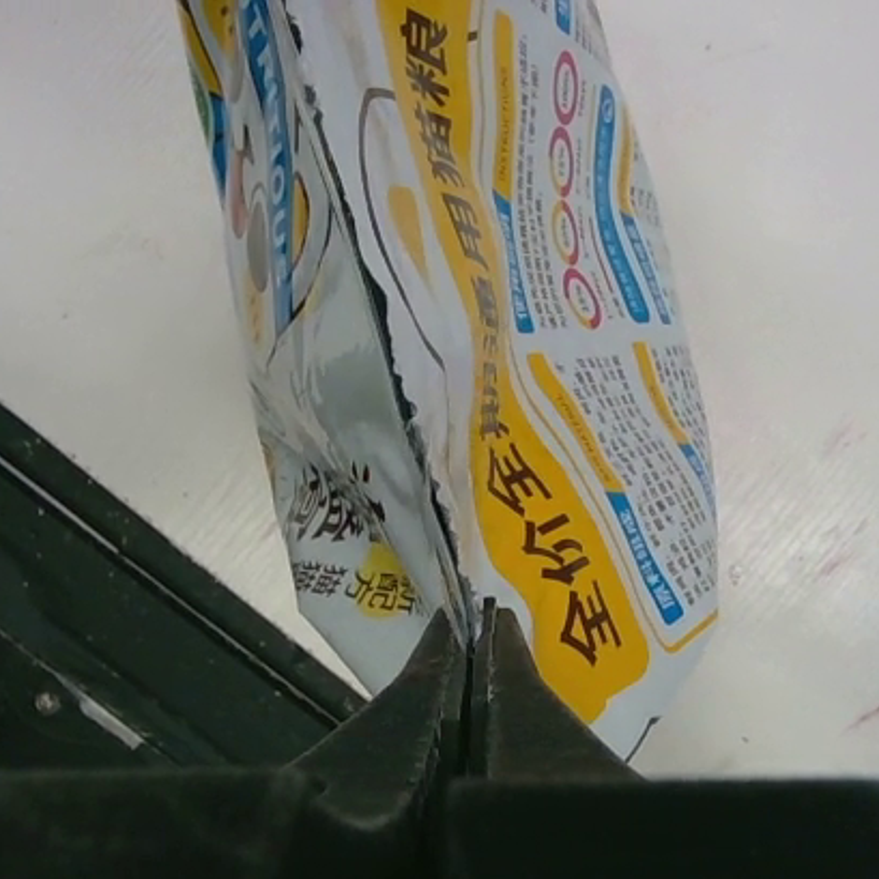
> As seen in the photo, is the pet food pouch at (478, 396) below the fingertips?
No.
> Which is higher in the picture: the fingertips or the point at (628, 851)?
The fingertips are higher in the picture.
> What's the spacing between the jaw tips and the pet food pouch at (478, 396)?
Estimated at 61 millimeters.
